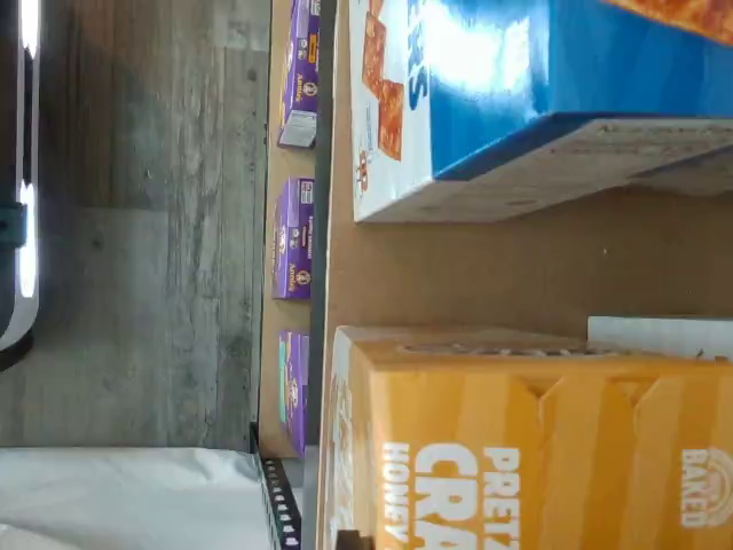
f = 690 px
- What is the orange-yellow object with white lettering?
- It is a box of honey pretzel crackers.
- Who's closer to the camera, the spot at (309, 81) or the spot at (197, 134)?
- It looks like the spot at (309, 81) is nearer.
- How far off is the blue carton at (550, 80) from whoever took this picture?
- The depth is 0.131 m.
- If I'm looking through this camera, how far away is the spot at (367, 28)?
- Looks like 0.288 m.
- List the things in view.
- Snack boxes, brown surfaces, wood-look floor, white fabric, curved metal frame
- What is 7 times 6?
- 42
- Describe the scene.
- Snack boxes are arranged on brown surfaces, with a large blue and white one and an orange-yellow one close to the camera. Smaller purple boxes sit in a row beyond a dark edge. A grey wood-look floor and some white fabric are visible on the left.
